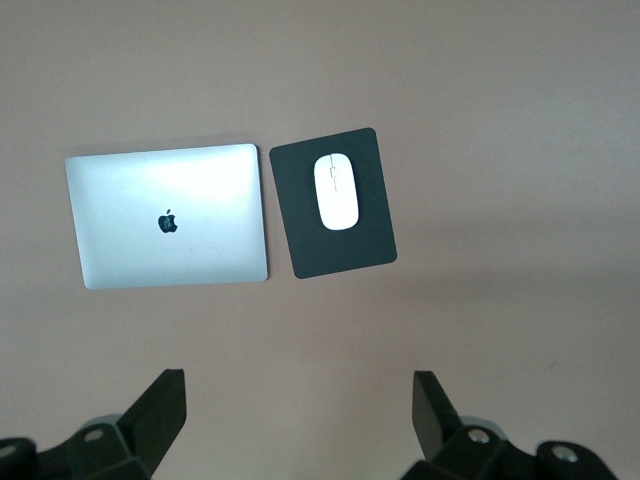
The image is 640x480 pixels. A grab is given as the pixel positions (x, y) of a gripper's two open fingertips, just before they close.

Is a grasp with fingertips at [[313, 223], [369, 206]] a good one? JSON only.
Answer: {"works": true}

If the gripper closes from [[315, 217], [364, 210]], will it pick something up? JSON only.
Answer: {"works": true}

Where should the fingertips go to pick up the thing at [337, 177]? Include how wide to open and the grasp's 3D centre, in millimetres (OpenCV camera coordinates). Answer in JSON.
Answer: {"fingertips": [[311, 197], [361, 188]], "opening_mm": 77, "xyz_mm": [20, -78, 589]}

